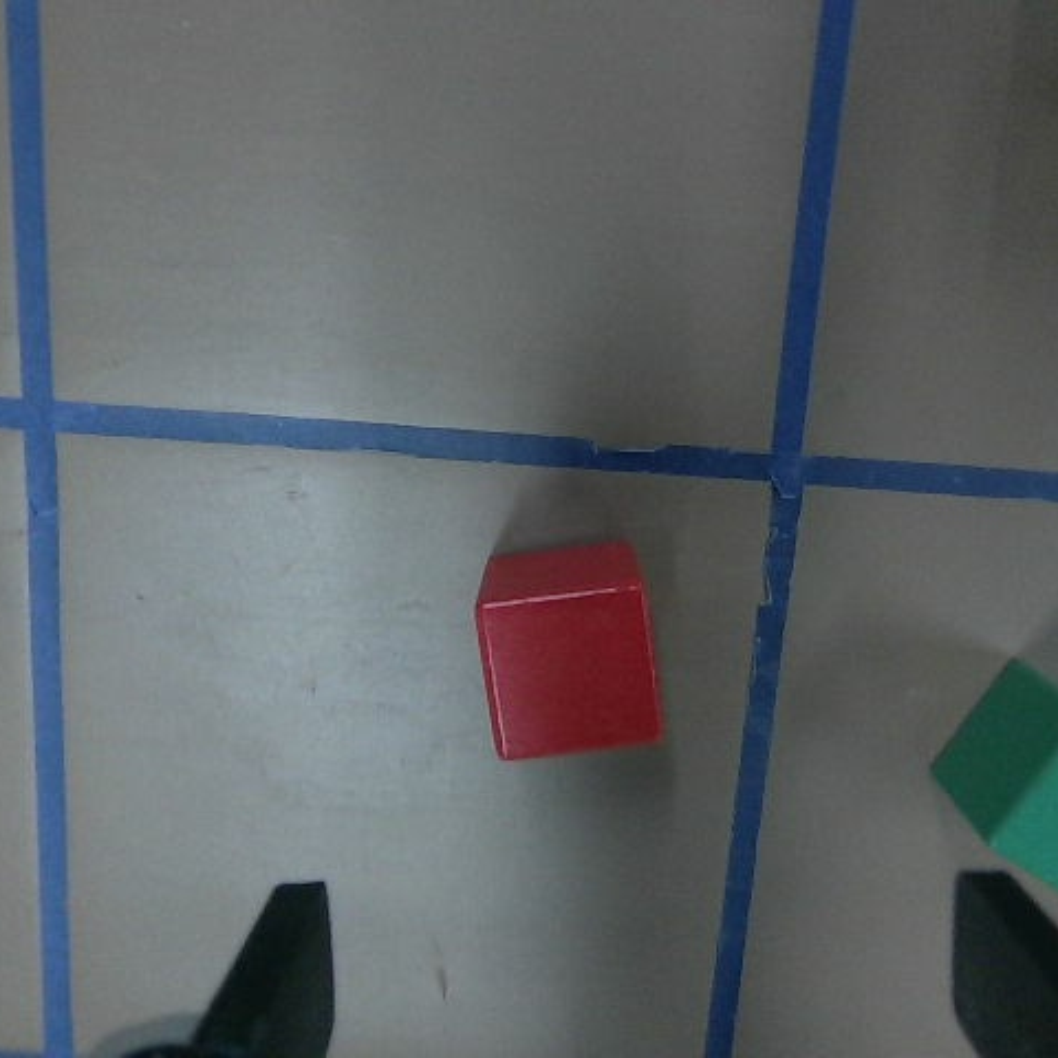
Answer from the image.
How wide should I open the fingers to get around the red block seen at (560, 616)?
About 4.7 cm.
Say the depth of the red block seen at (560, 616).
About 28.0 cm.
